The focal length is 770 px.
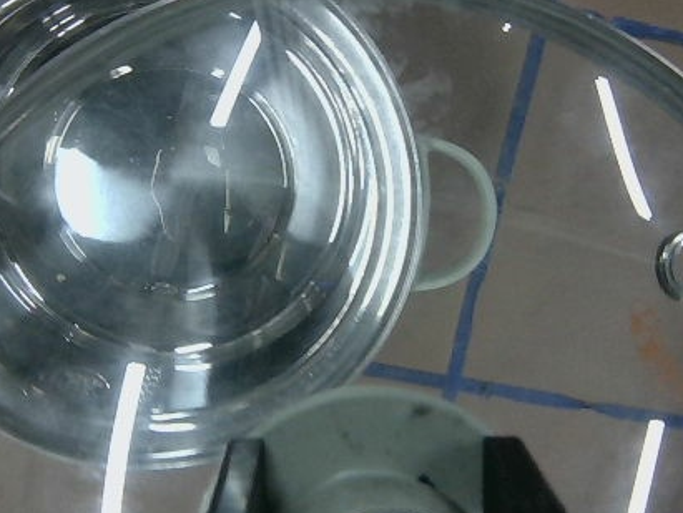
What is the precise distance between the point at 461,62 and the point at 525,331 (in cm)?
19.3

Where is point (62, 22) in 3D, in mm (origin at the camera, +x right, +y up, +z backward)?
(-123, 103, -328)

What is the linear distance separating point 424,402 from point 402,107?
141mm

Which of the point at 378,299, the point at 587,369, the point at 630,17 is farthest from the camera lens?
the point at 587,369

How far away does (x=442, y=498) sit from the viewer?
140 millimetres

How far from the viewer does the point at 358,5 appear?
0.625ft

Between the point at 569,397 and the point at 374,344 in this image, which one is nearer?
the point at 374,344

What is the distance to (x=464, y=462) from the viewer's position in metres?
0.148

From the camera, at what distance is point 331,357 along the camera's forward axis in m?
0.329

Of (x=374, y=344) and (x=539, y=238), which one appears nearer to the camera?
(x=374, y=344)

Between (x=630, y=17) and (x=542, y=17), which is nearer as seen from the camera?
(x=542, y=17)

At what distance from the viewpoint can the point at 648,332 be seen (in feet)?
1.659

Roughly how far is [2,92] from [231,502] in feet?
0.895

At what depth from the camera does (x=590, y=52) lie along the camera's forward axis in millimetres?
185

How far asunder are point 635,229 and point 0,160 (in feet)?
1.307

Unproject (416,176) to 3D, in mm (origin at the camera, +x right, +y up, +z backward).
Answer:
(28, 30, -292)

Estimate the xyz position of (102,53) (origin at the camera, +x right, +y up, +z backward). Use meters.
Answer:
(-0.056, 0.047, -0.175)

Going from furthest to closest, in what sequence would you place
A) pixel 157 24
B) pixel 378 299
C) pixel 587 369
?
pixel 587 369 > pixel 378 299 > pixel 157 24

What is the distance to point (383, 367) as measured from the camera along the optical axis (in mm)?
495

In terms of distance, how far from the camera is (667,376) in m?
0.515

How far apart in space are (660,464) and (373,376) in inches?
8.08

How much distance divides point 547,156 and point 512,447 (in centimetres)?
31.1

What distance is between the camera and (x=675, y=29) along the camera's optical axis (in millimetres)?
458
